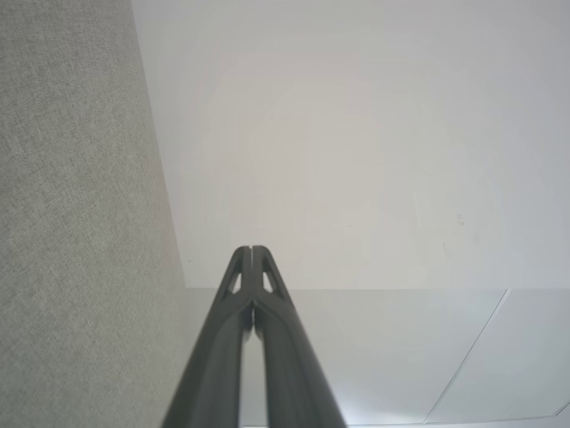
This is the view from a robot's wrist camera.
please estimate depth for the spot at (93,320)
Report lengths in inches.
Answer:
The camera is 8.3 inches from the spot at (93,320).
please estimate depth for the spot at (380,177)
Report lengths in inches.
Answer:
The camera is 21.1 inches from the spot at (380,177).
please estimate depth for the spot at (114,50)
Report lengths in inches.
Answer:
The camera is 10.8 inches from the spot at (114,50).
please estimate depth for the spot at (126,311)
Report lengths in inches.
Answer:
The camera is 10.8 inches from the spot at (126,311).
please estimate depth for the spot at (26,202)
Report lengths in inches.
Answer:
The camera is 6.0 inches from the spot at (26,202).
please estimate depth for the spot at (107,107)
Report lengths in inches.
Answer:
The camera is 10.1 inches from the spot at (107,107).
